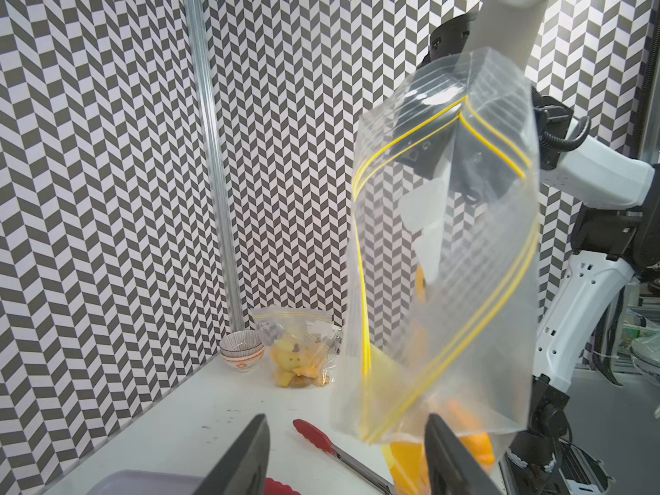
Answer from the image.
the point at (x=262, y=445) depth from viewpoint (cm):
8.1
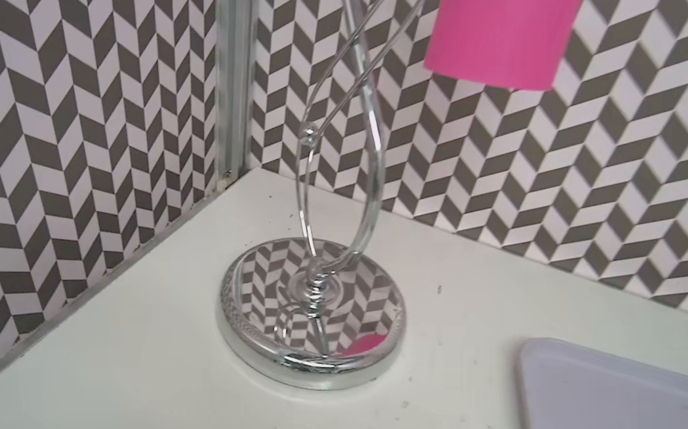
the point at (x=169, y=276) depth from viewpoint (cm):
34.3
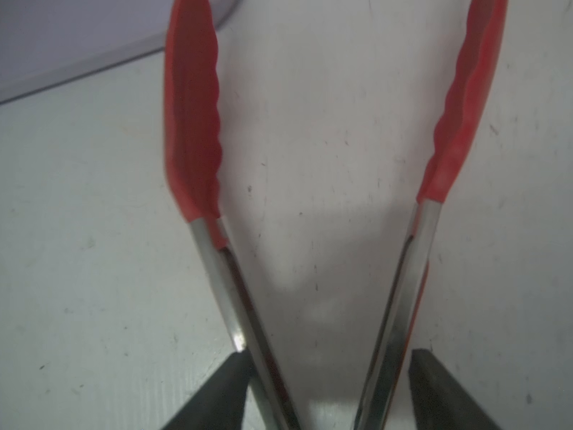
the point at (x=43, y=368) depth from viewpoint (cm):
14.4
